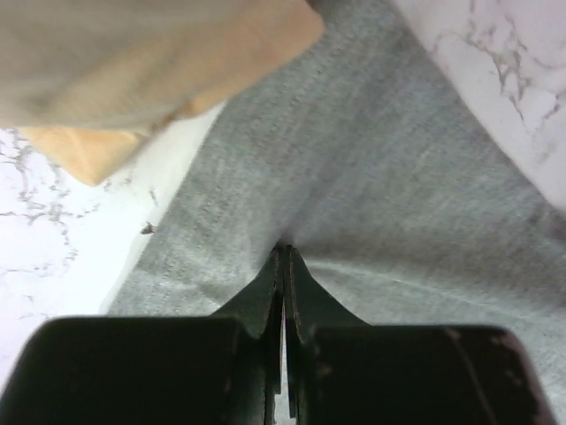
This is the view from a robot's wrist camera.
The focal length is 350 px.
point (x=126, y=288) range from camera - 17.5 cm
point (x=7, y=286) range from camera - 18.7 cm
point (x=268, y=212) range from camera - 14.6 cm
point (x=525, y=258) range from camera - 13.9 cm
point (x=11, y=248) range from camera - 17.6 cm
